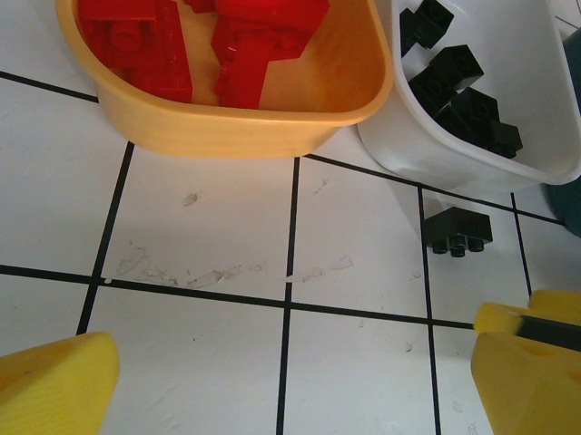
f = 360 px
Looking through the camera, pixel <315, 230> is about 8.9 inches away.
In this photo, of pixel <257, 352> and pixel <487, 140>, the one closer to the camera is pixel <257, 352>.
For pixel <155, 371> versus pixel <244, 272>, the deeper object is pixel <244, 272>.
Of pixel <208, 292> and pixel <435, 48>, the camera is closer to pixel <208, 292>.
